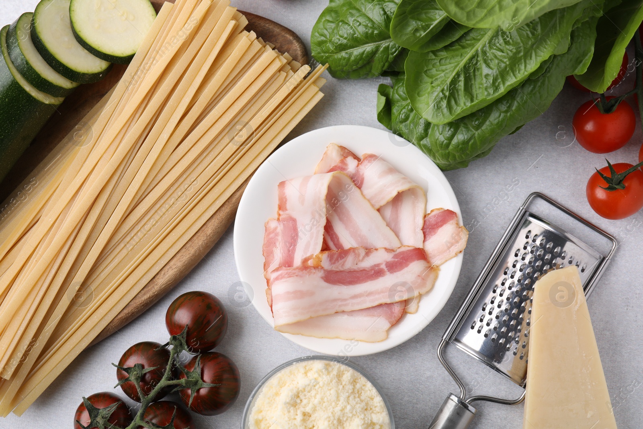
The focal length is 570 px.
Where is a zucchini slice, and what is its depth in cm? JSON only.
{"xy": [34, 60], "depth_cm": 40.0}
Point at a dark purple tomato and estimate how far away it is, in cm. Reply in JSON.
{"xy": [198, 319], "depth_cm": 40.0}
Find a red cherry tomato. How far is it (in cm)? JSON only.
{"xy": [214, 376], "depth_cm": 39.5}
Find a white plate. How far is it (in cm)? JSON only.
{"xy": [305, 164], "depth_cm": 42.1}
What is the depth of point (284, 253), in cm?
40.8
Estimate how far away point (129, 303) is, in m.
0.423
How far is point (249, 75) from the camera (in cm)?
40.4
